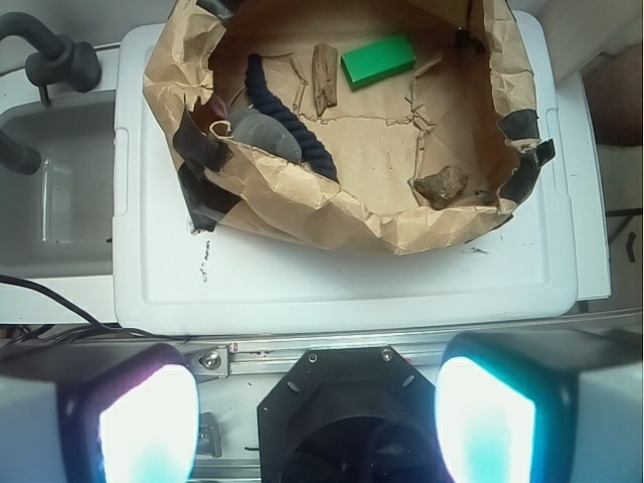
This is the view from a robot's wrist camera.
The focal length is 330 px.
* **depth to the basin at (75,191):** 306 mm
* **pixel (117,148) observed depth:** 301 mm
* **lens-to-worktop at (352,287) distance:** 290 mm
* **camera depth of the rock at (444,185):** 267 mm
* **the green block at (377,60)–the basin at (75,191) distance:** 308 mm
